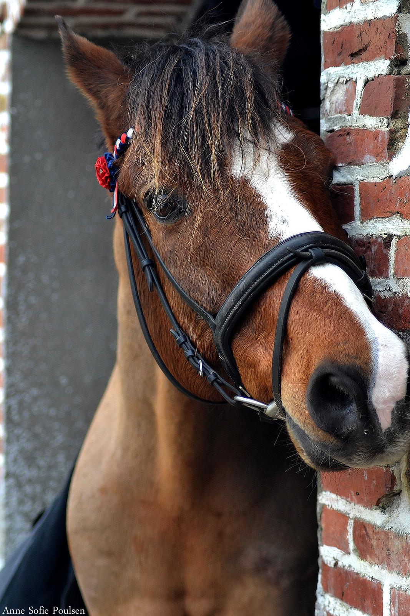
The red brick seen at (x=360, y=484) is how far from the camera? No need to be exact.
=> Looking through the camera, the red brick seen at (x=360, y=484) is about 4 ft away.
